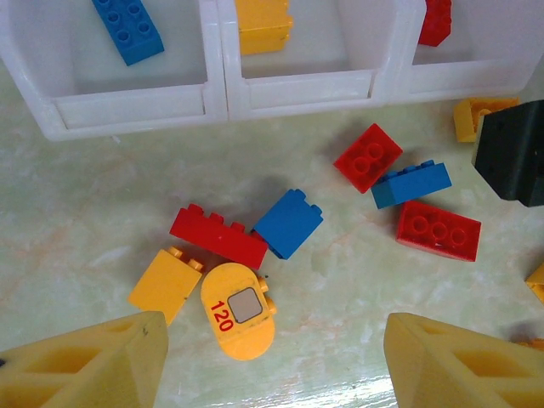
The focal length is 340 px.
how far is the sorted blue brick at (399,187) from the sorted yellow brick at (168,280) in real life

17.4 cm.

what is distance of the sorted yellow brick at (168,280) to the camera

21.3 cm.

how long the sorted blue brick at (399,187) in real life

5.6 cm.

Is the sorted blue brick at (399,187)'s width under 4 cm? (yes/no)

Yes.

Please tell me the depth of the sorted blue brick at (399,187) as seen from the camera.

24.4 cm.

